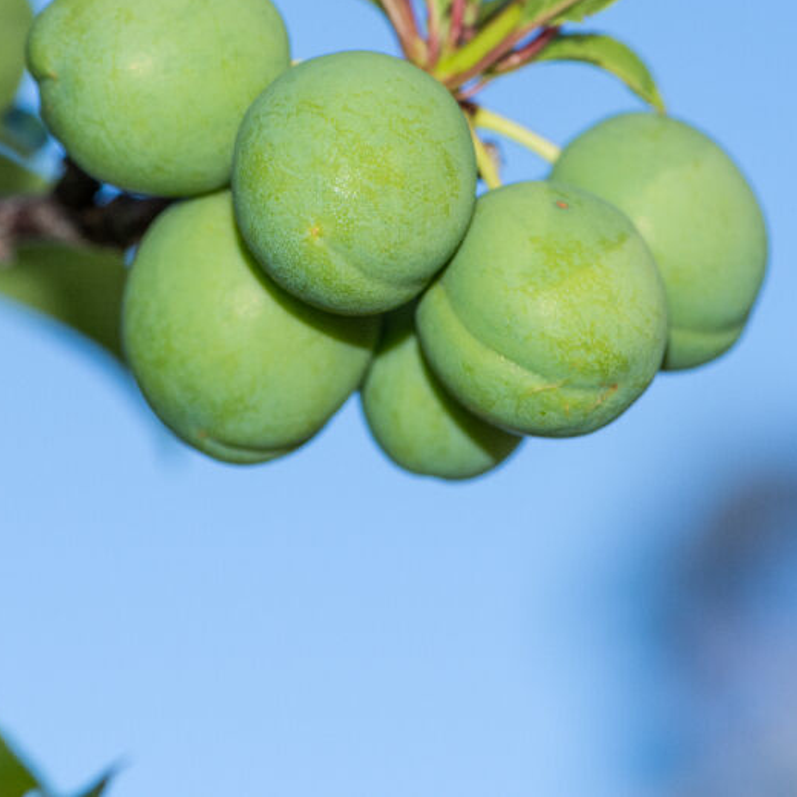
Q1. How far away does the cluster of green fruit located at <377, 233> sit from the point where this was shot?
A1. 248mm

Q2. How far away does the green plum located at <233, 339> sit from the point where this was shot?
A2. 269mm

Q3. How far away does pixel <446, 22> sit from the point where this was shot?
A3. 298mm

